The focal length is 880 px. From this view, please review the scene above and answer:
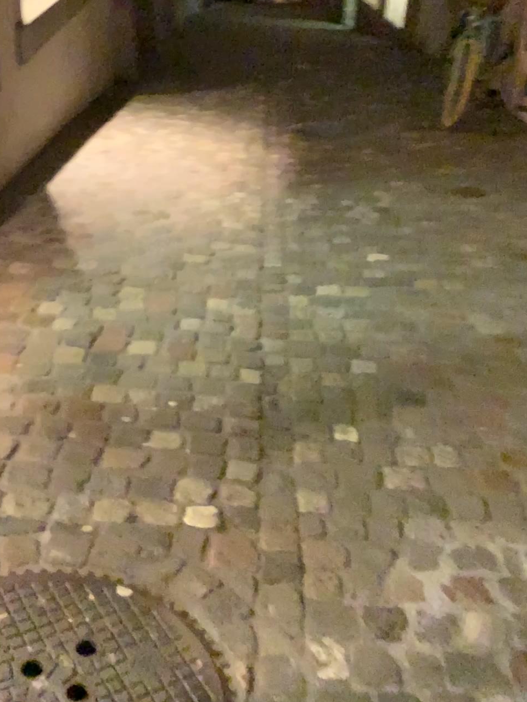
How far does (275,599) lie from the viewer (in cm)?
180

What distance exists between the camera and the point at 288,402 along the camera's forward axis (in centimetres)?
253

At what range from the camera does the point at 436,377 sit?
8.88 feet

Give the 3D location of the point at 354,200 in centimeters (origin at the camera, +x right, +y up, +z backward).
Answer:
(47, 78, -448)

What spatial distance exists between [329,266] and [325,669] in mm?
2143

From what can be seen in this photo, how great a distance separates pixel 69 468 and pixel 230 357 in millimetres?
765

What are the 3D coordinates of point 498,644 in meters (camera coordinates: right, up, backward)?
(0.45, -0.56, -1.72)

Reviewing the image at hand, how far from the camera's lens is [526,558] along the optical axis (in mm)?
1952

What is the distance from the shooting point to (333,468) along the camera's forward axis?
2.25m

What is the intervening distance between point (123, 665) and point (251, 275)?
6.59 feet

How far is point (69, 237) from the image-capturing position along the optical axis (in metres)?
3.57

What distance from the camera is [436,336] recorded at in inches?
117

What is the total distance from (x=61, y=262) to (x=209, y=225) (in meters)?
0.85

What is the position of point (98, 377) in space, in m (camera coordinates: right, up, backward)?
(-0.47, -0.08, -2.54)

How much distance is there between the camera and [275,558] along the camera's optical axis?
6.29 feet

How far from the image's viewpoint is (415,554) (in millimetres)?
1954
